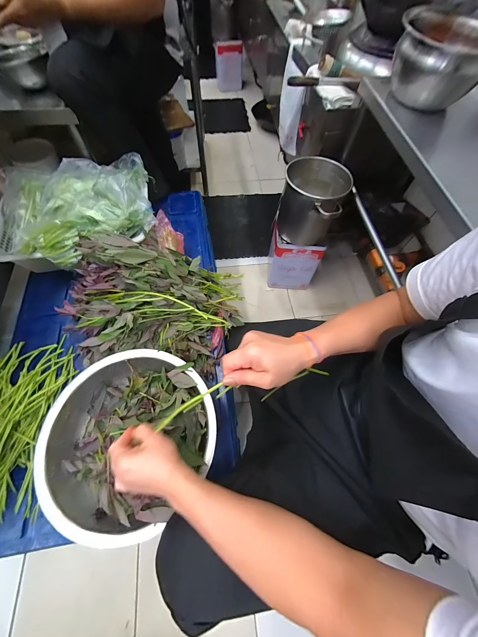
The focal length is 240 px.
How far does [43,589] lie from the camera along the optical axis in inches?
32.11

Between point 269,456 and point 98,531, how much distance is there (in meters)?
0.33

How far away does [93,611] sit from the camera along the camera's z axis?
2.713ft

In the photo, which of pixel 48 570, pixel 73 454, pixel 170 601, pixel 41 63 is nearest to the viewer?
pixel 170 601

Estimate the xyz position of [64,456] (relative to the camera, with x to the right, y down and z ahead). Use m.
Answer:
(-0.380, 0.299, 0.527)

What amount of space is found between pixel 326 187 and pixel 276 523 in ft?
3.83

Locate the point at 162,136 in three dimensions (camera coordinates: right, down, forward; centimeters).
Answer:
(-35.0, -84.0, 111.5)

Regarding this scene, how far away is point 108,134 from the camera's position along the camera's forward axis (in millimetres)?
757

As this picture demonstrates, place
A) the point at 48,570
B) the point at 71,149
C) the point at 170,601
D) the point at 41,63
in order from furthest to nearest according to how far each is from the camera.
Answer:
the point at 71,149, the point at 48,570, the point at 41,63, the point at 170,601

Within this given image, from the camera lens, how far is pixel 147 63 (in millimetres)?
781

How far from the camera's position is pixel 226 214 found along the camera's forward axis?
1667mm

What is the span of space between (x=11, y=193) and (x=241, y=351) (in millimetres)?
841

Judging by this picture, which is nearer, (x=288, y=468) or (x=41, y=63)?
(x=288, y=468)

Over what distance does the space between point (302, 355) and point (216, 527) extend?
0.26 meters

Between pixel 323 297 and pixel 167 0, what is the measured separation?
4.108 ft

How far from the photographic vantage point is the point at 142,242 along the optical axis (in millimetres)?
718

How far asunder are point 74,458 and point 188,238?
70.6 cm

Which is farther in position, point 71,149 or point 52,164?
point 71,149

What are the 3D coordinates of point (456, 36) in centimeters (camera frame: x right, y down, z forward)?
(63.2, -82.0, 70.4)

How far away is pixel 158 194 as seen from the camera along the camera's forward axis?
2.967 feet

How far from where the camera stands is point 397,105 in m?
0.76

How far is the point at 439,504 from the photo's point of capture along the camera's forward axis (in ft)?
0.73

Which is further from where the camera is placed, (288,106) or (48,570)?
(288,106)
